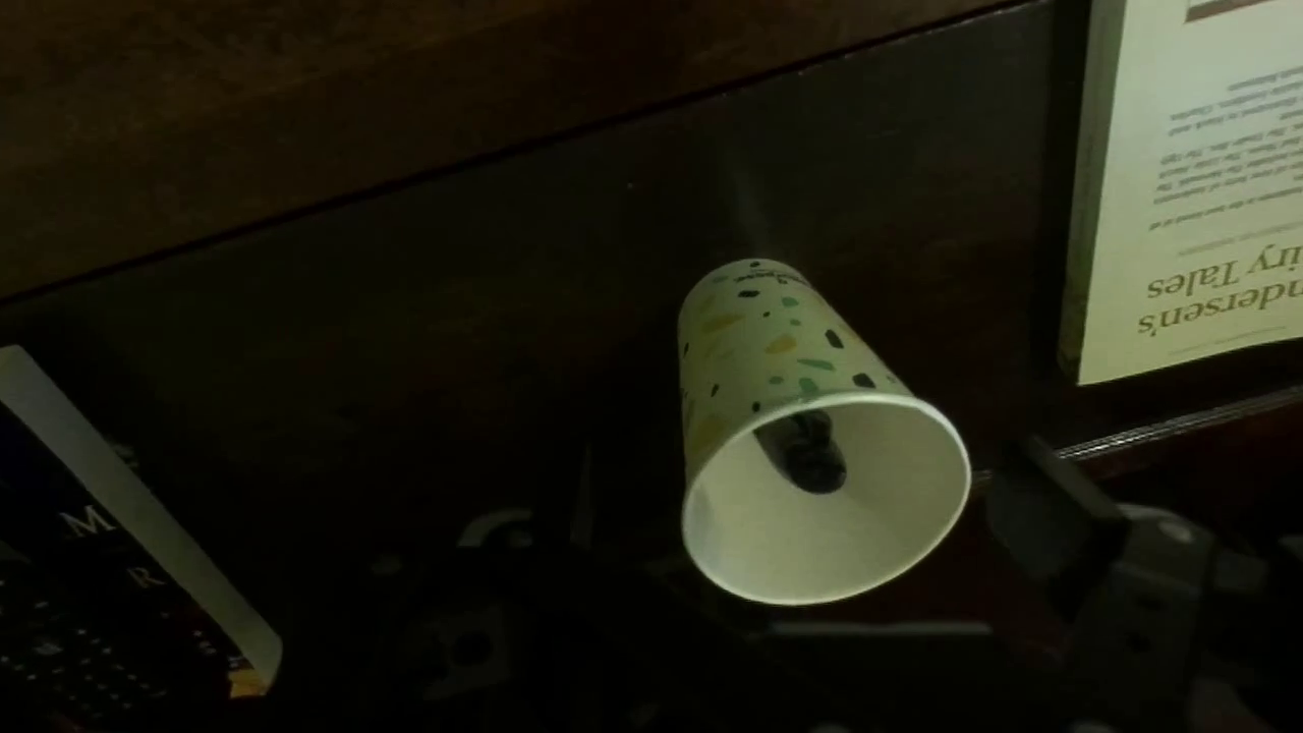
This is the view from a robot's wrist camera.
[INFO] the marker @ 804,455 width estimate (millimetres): 16
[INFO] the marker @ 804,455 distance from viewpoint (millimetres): 193
